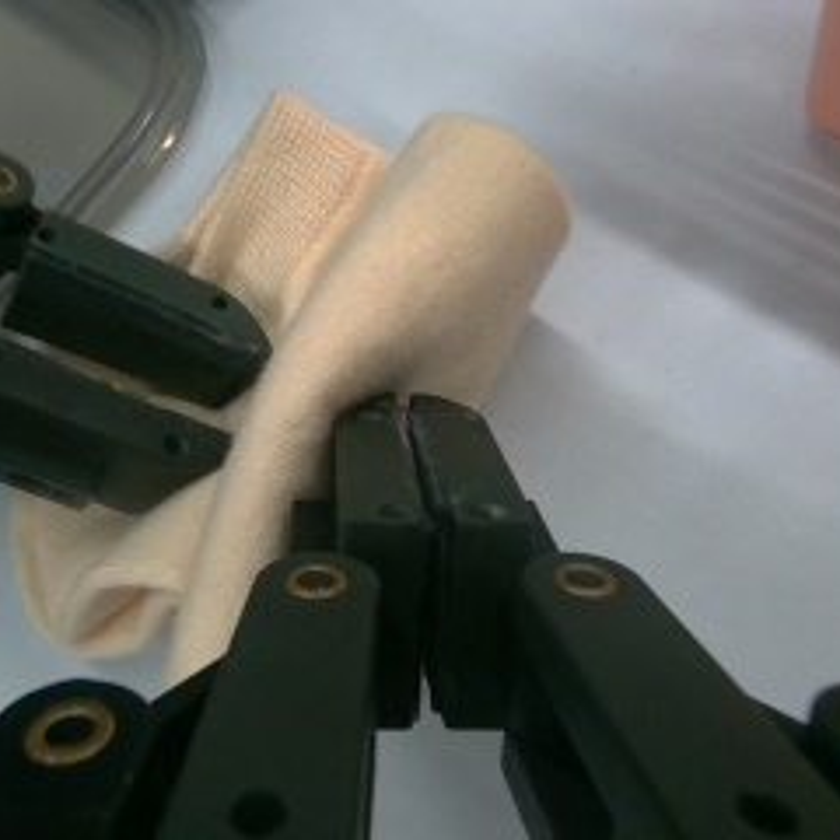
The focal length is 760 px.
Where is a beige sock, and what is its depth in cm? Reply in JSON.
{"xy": [383, 257], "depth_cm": 8.5}
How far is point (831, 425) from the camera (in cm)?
10.9
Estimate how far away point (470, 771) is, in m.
0.111
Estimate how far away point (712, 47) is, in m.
0.136
